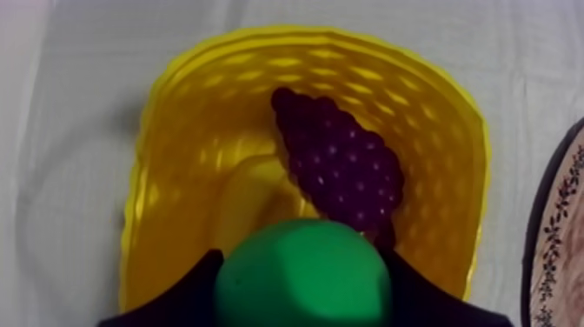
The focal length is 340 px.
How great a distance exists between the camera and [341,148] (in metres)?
0.239

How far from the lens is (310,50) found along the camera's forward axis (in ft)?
0.639

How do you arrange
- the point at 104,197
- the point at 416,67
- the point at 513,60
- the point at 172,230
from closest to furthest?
1. the point at 416,67
2. the point at 172,230
3. the point at 513,60
4. the point at 104,197

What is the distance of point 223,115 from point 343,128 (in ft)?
0.286

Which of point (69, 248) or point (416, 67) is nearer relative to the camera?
point (416, 67)

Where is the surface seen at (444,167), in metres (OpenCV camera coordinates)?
(0.096, 0.000, 0.197)

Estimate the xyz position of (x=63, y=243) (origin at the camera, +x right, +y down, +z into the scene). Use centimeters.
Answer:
(-25.3, 8.5, 30.3)

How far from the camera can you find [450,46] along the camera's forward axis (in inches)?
10.42

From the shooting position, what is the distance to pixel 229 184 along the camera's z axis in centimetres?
25.9

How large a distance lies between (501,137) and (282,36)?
8.32 inches

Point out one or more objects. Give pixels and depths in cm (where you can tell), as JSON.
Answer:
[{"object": "yellow banana", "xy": [247, 196], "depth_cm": 25.8}, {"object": "basket", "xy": [178, 95], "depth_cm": 19.4}, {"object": "green pear", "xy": [301, 276]}]

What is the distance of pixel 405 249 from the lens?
23.0 cm

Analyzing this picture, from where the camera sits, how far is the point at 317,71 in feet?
0.700

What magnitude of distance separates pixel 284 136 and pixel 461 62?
0.568 ft

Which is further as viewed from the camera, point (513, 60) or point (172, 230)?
point (513, 60)

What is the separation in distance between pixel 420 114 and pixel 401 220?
84 mm

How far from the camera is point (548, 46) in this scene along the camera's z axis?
0.253 metres

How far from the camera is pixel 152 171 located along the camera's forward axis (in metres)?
0.189
